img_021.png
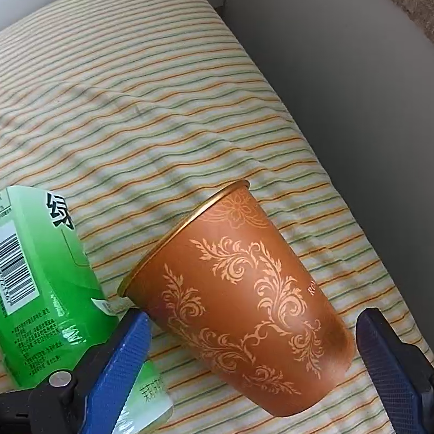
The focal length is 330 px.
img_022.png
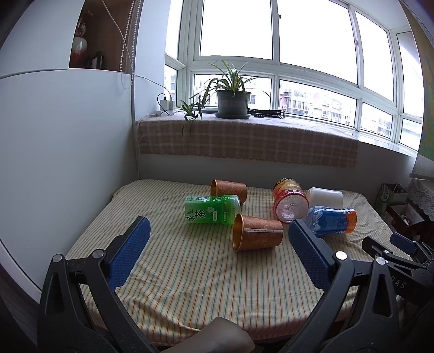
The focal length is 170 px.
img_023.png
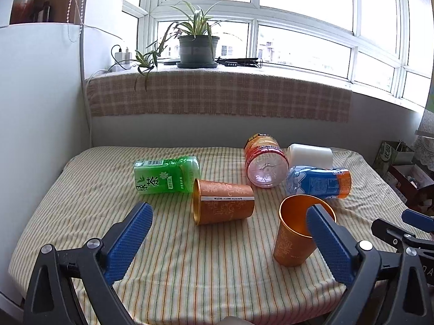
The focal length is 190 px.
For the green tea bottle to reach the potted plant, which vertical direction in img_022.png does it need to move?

Up

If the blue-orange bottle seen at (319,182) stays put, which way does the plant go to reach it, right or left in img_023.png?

Right

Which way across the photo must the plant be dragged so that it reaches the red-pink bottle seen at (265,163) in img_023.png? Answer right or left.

Right

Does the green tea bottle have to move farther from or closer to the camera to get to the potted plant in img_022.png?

Farther

